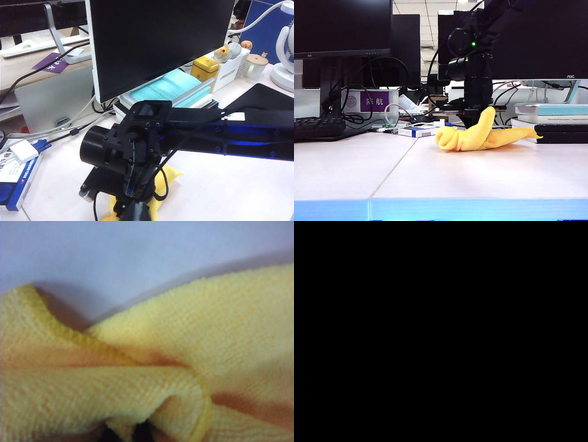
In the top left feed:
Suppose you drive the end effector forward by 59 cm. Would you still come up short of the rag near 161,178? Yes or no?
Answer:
no
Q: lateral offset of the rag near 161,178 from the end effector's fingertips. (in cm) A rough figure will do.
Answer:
right: 1 cm
